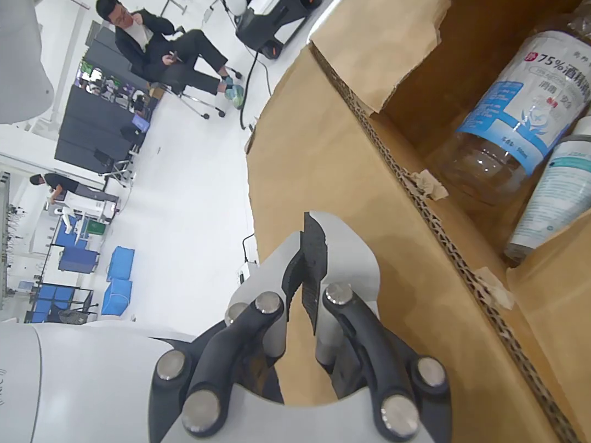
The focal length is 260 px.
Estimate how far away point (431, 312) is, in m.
0.10
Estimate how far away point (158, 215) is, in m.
2.93
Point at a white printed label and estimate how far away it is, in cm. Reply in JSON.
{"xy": [554, 74], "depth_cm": 16.3}
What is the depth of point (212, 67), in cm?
200.7
